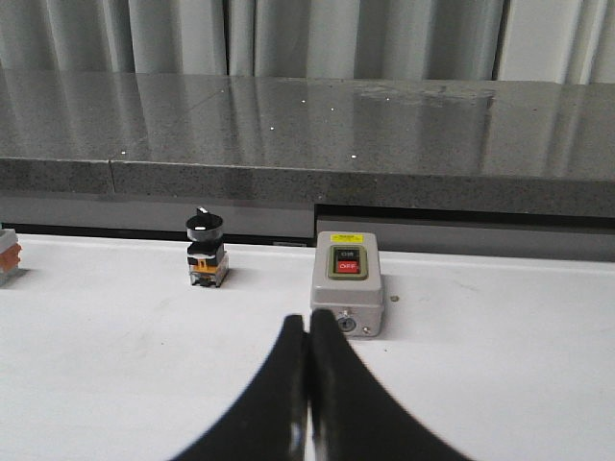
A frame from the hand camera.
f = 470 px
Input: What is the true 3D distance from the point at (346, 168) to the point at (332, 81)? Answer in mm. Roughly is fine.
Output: 580 millimetres.
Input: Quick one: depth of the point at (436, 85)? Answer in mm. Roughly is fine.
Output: 965 millimetres.
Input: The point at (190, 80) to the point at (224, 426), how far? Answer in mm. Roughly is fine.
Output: 1026 millimetres.
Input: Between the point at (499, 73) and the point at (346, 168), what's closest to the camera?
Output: The point at (346, 168).
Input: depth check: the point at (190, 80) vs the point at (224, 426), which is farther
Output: The point at (190, 80).
